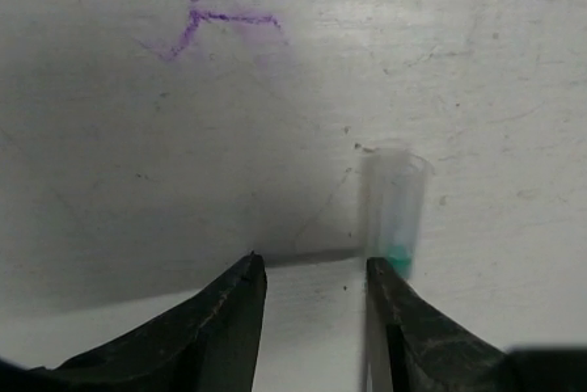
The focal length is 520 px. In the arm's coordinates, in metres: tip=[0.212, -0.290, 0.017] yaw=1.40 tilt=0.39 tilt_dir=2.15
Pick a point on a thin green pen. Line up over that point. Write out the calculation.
Thin green pen: pixel (393, 211)
Going straight down, the gripper lands at: (307, 255)
Gap right in the picture ~ 0.026 m
Gap up in the picture ~ 0.012 m
Picture right, in the arm's axes = (cos(yaw), sin(yaw)) = (cos(1.40), sin(1.40)) = (0.170, 0.985)
Picture up, in the arm's axes = (-sin(yaw), cos(yaw)) = (-0.985, 0.170)
Move = gap right * picture right + gap up * picture up = 0.026 * (0.170, 0.985) + 0.012 * (-0.985, 0.170) = (-0.007, 0.028) m
New position = tip + move = (0.212, -0.290) + (-0.007, 0.028) = (0.205, -0.262) m
Length of the move = sqrt((-0.007)**2 + 0.028**2) = 0.029 m
Already lined up (within 0.02 m)? 0.029 >= 0.02, so no
